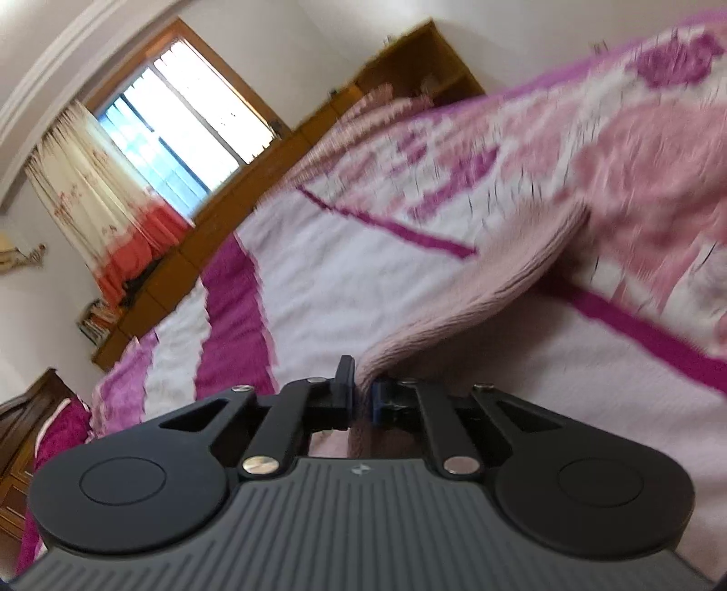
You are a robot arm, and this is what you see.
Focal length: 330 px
What is the depth value of the striped floral bedspread at (346, 282)? 0.35 m.
Report the depth value at the point at (270, 304). 0.51 m.
which one closer to camera, the point at (208, 225) or the point at (463, 97)? The point at (463, 97).
How far is the point at (258, 56) located from the striped floral bedspread at (346, 282)? 2.84 m.
How far is the point at (463, 97) from the point at (226, 26)? 2.14 m.
